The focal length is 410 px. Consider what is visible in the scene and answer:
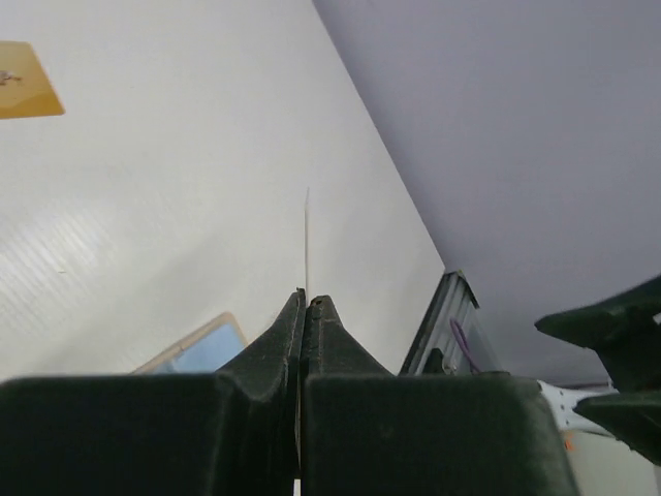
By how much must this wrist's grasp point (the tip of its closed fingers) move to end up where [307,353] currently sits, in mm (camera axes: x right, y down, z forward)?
(1, 4, -59)

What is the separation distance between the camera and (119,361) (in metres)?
0.28

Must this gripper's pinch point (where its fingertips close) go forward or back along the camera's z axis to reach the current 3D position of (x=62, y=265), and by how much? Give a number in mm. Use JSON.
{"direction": "forward", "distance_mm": 116}

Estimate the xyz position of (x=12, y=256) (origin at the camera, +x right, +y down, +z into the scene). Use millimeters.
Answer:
(-197, 2, 246)

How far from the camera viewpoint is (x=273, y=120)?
47.4 cm

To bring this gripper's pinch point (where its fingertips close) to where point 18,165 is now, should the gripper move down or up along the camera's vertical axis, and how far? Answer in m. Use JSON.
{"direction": "up", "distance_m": 0.075}

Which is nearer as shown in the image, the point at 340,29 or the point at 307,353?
the point at 307,353

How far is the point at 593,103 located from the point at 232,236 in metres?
0.53

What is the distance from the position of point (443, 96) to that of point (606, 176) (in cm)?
27.1

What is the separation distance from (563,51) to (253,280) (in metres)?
0.52

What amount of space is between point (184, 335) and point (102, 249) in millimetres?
88

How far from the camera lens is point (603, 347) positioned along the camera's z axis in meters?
0.32

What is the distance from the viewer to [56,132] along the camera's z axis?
0.28 meters

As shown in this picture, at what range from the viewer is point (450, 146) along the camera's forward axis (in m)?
0.67

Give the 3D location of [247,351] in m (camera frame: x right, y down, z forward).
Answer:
(-0.019, 0.022, 0.092)

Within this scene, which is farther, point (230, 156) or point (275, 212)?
point (275, 212)

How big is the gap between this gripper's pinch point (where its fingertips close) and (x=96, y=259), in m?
0.21

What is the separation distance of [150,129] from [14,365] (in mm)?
206

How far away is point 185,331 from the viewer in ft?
1.05

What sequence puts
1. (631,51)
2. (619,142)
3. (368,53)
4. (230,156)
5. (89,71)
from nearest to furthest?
(89,71) < (230,156) < (631,51) < (619,142) < (368,53)

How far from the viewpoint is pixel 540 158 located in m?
0.62

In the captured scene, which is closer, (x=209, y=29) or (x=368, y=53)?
(x=209, y=29)

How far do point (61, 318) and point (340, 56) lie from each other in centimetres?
58.9

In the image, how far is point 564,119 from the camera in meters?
0.58

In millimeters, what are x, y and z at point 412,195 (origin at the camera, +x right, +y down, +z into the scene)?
(146, -105, 747)

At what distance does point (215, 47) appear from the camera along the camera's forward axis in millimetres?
433

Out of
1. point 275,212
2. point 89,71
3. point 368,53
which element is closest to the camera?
point 89,71
